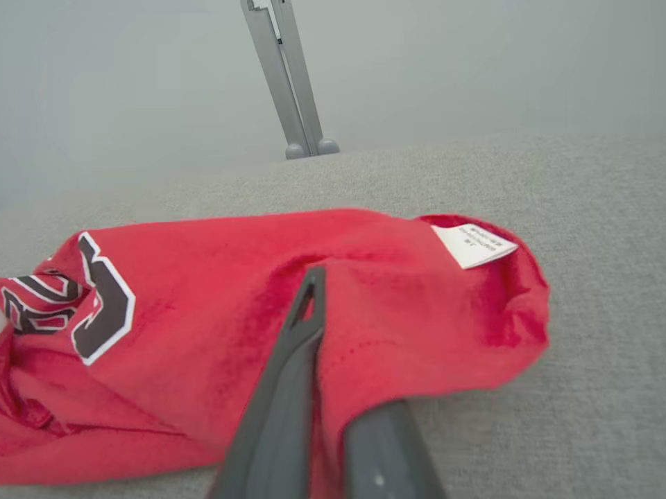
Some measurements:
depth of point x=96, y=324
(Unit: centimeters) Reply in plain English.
Point x=96, y=324 appears at a camera distance of 15.3 centimetres.
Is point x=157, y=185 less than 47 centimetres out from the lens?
yes
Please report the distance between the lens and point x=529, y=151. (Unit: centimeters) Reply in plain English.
As far as I can tell, point x=529, y=151 is 27.6 centimetres from the camera.
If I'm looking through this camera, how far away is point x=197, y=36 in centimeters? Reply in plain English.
Relative to the camera, point x=197, y=36 sits at a depth of 55.4 centimetres.
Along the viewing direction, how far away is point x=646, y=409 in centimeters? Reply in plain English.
Measured from the camera, point x=646, y=409 is 12.9 centimetres away.
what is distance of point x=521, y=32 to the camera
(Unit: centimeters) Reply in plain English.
From the viewpoint of this photo, point x=521, y=32 is 50.5 centimetres away.
